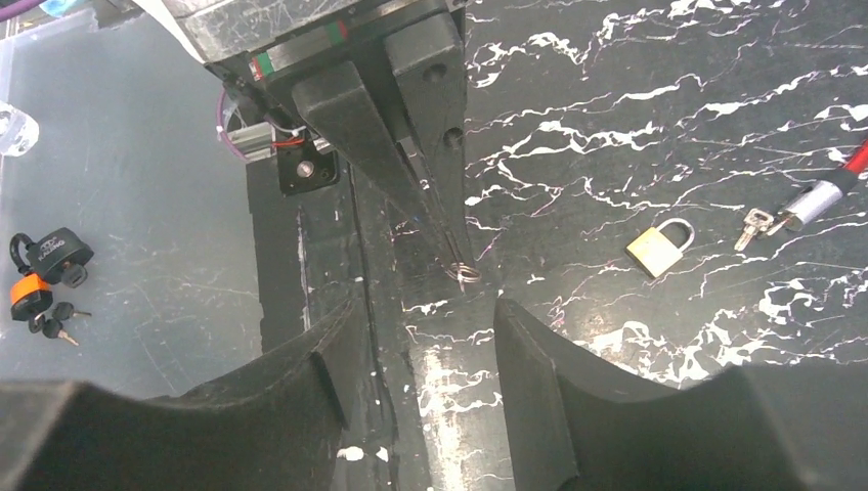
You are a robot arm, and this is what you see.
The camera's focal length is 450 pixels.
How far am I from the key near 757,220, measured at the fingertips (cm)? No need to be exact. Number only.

37

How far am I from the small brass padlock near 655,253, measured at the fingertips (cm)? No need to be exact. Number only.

31

